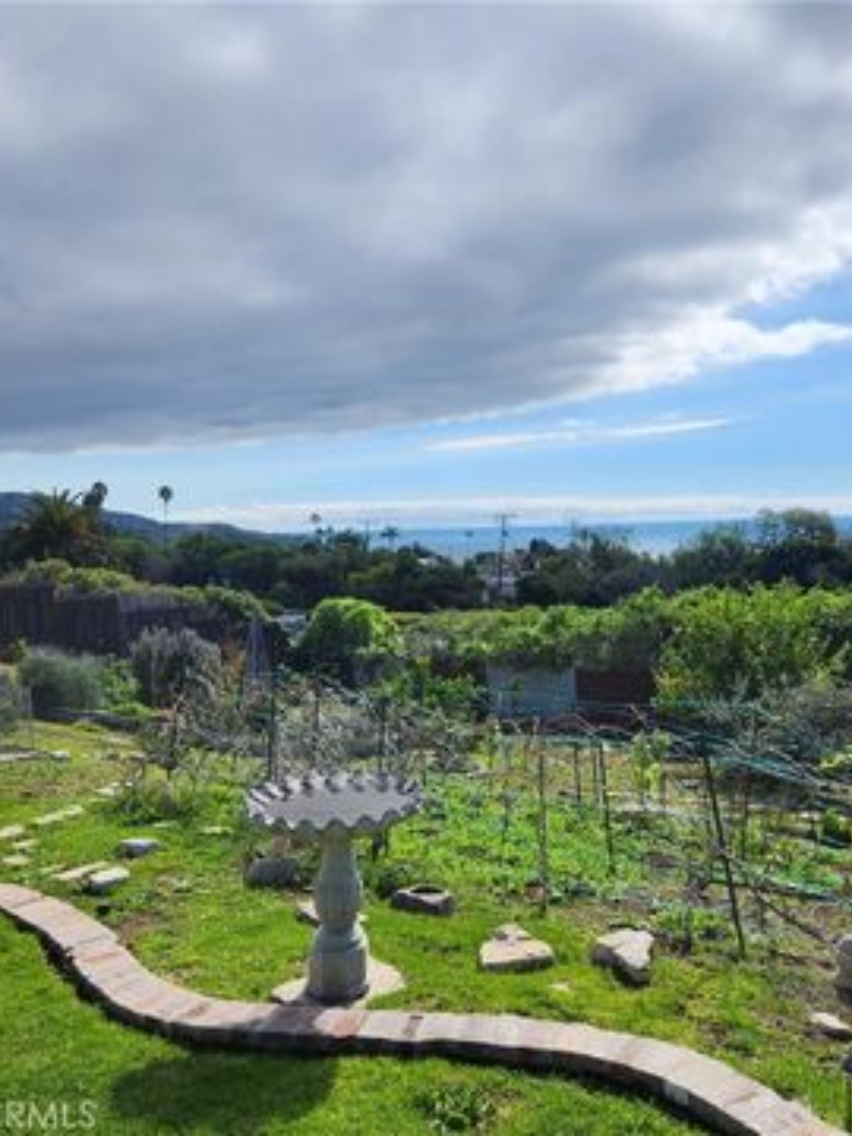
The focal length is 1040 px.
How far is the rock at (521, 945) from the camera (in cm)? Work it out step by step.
Edges: (477, 953), (555, 953)
Actual size ~ 31.6 cm
Size in the image = 555 - 477 = 78 px
Distance = focal length * actual size / size in the image = 1040 * 31.6 / 78 = 421.3 cm
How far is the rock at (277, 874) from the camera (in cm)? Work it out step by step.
Edges: (243, 871), (303, 871)
Actual size ~ 30.2 cm
Size in the image = 303 - 243 = 60 px
Distance = focal length * actual size / size in the image = 1040 * 30.2 / 60 = 523.5 cm
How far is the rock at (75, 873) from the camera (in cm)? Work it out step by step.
Edges: (51, 878), (107, 864)
Actual size ~ 29.3 cm
Size in the image = sqrt((107 - 51)**2 + (878 - 864)**2) = 58 px
Distance = focal length * actual size / size in the image = 1040 * 29.3 / 58 = 525.4 cm
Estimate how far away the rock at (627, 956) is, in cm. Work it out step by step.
Edges: (592, 955), (653, 955)
Actual size ~ 24.7 cm
Size in the image = 653 - 592 = 61 px
Distance = focal length * actual size / size in the image = 1040 * 24.7 / 61 = 421.1 cm
